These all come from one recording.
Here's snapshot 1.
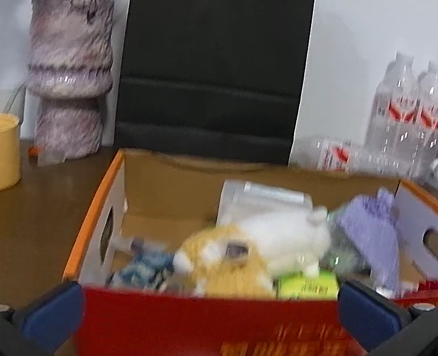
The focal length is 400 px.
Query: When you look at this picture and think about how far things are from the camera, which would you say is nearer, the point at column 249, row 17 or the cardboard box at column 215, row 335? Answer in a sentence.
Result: Of the two, the point at column 249, row 17 and the cardboard box at column 215, row 335, the one nearest the camera is the cardboard box at column 215, row 335.
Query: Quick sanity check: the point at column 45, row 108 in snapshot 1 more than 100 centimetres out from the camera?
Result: Nope.
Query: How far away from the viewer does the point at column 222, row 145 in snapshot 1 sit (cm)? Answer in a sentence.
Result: The depth at the point at column 222, row 145 in snapshot 1 is 56.2 centimetres.
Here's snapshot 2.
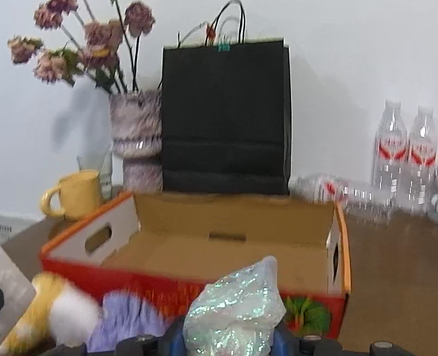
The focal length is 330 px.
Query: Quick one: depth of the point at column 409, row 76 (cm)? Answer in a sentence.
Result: The z-distance from the camera to the point at column 409, row 76 is 57.4 centimetres.
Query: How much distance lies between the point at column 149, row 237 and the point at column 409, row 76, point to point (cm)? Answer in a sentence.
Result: Measured point to point, the point at column 149, row 237 and the point at column 409, row 76 are 59.5 centimetres apart.
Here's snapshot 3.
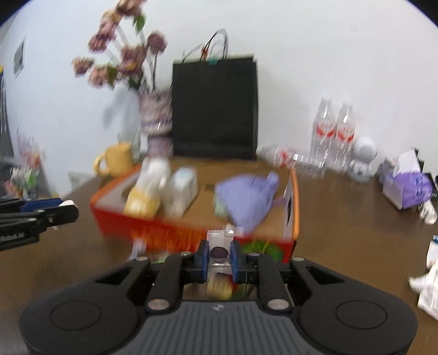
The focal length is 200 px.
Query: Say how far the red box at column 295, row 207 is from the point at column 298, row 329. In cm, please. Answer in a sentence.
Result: The point at column 298, row 329 lies at a distance from the red box at column 295, row 207 of about 24.5 centimetres.
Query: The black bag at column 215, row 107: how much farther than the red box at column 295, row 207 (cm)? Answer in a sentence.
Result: Behind the red box at column 295, row 207, at a greater camera distance, sits the black bag at column 215, row 107, by 26.1 centimetres.
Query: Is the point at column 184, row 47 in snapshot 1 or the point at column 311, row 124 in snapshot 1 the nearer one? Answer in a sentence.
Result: When the point at column 184, row 47 in snapshot 1 and the point at column 311, row 124 in snapshot 1 are compared by distance to the camera, the closer is the point at column 184, row 47 in snapshot 1.
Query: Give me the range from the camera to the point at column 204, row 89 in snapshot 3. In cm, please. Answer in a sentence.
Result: In camera coordinates, the point at column 204, row 89 in snapshot 3 has a depth of 51.8 centimetres.
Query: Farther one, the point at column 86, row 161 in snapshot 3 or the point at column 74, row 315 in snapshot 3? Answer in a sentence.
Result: Between the point at column 86, row 161 in snapshot 3 and the point at column 74, row 315 in snapshot 3, the object deeper in the scene is the point at column 86, row 161 in snapshot 3.
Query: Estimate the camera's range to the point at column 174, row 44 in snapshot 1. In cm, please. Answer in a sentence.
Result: The camera is separated from the point at column 174, row 44 in snapshot 1 by 51.7 centimetres.
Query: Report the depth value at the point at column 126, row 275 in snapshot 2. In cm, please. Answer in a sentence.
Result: From where the picture was taken, the point at column 126, row 275 in snapshot 2 is about 29.3 centimetres away.
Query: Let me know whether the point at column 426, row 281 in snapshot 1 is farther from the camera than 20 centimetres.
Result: Yep.
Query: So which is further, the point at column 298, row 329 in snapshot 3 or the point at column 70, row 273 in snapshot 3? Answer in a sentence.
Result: Between the point at column 298, row 329 in snapshot 3 and the point at column 70, row 273 in snapshot 3, the greater distance from the camera belongs to the point at column 70, row 273 in snapshot 3.
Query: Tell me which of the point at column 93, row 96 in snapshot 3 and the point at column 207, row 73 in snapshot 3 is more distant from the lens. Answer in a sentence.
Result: Between the point at column 93, row 96 in snapshot 3 and the point at column 207, row 73 in snapshot 3, the object deeper in the scene is the point at column 93, row 96 in snapshot 3.
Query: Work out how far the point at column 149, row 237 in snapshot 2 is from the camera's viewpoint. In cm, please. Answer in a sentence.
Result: Along the camera's viewing axis, the point at column 149, row 237 in snapshot 2 is 52.1 centimetres out.
